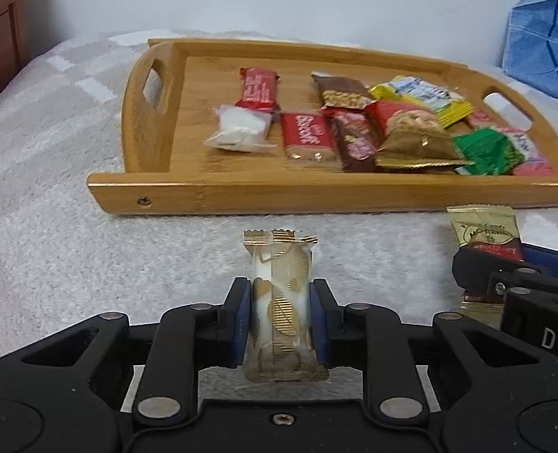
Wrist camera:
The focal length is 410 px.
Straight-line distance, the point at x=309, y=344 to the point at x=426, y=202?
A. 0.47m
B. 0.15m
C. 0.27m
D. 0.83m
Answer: B
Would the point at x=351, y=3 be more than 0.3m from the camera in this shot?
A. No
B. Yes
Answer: B
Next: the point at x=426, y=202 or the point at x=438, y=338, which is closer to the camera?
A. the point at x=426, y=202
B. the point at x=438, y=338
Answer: B
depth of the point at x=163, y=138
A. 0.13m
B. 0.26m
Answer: B
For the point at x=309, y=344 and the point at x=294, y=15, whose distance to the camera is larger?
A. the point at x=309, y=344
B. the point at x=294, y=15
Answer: B
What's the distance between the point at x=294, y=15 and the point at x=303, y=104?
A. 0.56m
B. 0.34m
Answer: B
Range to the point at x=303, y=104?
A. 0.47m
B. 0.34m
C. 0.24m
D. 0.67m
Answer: B
